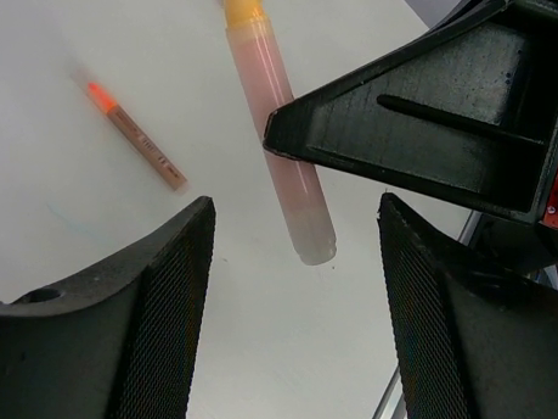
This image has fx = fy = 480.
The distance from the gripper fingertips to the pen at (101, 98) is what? The straight-line distance between the gripper tips and the pen at (101, 98) is 24.9 cm.
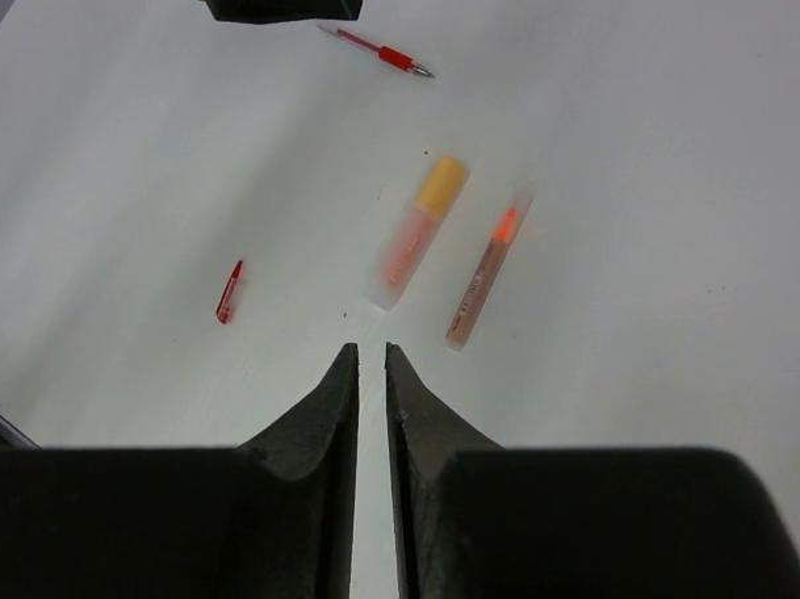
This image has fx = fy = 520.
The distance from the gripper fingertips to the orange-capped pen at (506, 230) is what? The straight-line distance between the gripper tips and the orange-capped pen at (506, 230) is 23.1 cm.
